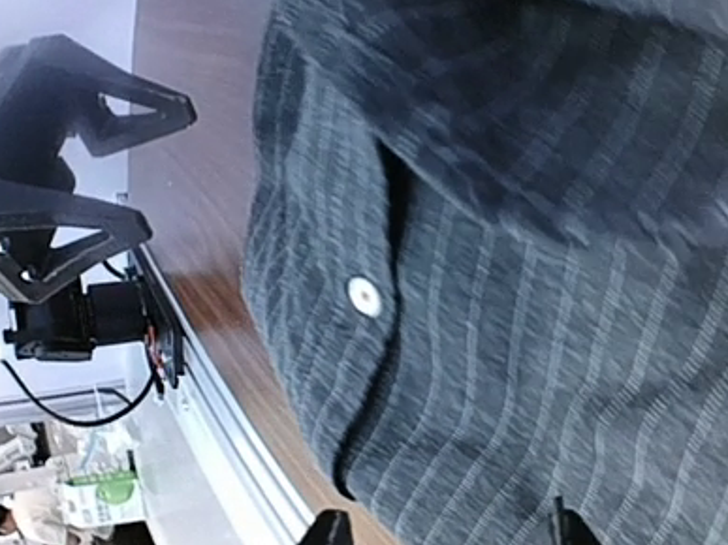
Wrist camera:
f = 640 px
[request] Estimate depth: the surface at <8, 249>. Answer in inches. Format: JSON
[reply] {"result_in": 9.2}
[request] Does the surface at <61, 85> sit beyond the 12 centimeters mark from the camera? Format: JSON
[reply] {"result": true}
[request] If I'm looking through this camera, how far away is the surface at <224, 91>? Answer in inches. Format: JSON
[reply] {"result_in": 15.2}
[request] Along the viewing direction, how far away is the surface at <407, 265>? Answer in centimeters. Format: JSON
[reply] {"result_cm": 18.5}
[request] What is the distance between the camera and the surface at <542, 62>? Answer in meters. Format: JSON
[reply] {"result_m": 0.134}
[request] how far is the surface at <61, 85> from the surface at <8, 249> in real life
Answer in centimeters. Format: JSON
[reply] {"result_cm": 8.0}
